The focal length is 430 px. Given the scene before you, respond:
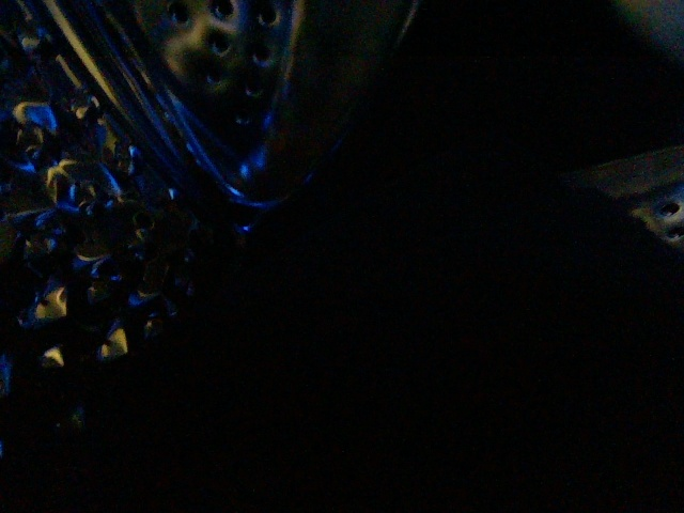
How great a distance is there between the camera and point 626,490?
0.066 metres

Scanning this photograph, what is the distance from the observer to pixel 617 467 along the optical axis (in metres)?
0.068

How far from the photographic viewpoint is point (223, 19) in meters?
0.194

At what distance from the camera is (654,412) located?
65mm

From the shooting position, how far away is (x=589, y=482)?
68 millimetres

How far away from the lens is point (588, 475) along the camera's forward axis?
0.069 metres

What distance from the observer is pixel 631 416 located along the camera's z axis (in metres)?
0.071

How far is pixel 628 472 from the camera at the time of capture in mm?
67
